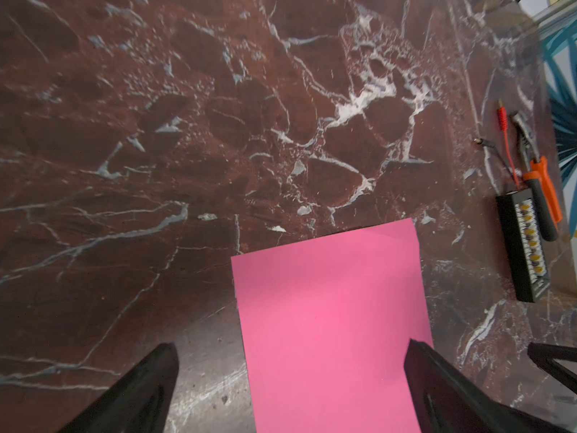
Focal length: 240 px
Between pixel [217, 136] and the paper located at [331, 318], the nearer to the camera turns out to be pixel [217, 136].
